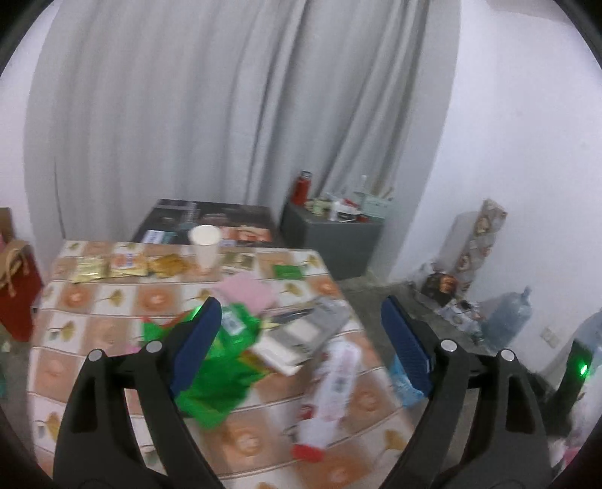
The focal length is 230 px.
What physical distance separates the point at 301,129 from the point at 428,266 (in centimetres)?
135.9

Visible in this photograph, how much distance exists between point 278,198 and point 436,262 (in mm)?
1387

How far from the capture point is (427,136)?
122.1 centimetres

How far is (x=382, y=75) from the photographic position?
3.806 feet

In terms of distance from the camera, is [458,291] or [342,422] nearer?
[342,422]

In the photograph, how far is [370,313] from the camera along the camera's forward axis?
49.32 inches

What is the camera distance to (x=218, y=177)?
3.714 feet

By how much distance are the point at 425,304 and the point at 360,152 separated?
3.719ft

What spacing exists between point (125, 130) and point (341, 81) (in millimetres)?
1218

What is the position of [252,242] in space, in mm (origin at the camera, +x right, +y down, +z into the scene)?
(-174, 8, 801)

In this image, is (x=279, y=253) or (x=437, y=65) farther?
(x=437, y=65)

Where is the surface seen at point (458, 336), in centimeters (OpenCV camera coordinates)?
(101.8, 62.9, 115.3)

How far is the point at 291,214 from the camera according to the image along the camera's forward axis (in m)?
1.280

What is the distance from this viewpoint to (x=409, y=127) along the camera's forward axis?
1330 mm

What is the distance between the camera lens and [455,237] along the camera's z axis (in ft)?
5.224

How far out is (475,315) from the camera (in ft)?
3.960

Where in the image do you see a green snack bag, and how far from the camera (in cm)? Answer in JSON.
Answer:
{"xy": [222, 361], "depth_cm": 29.7}

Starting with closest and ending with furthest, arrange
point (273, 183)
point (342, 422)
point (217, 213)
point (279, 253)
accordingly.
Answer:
point (342, 422)
point (279, 253)
point (217, 213)
point (273, 183)

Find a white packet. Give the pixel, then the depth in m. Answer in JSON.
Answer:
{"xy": [331, 380], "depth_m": 0.276}
